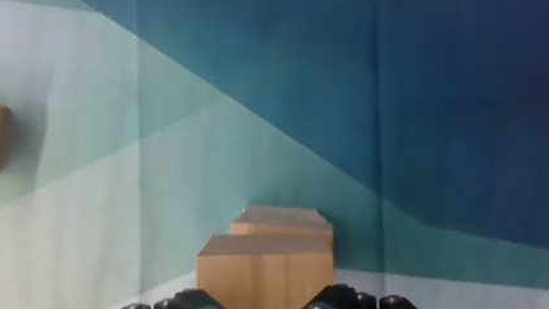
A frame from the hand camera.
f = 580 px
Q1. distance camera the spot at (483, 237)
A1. 47.3 centimeters from the camera.

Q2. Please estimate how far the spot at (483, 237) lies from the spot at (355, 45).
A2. That's roughly 19.0 centimeters.

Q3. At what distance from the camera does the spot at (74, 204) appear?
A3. I'd estimate 49.2 centimeters.

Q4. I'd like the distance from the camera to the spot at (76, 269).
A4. The spot at (76, 269) sits about 48.9 centimeters away.

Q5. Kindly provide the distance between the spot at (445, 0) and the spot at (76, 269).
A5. I get 38.4 centimeters.

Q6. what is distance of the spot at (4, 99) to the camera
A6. I'd estimate 50.1 centimeters.

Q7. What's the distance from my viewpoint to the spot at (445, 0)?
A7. Approximately 48.6 centimeters.

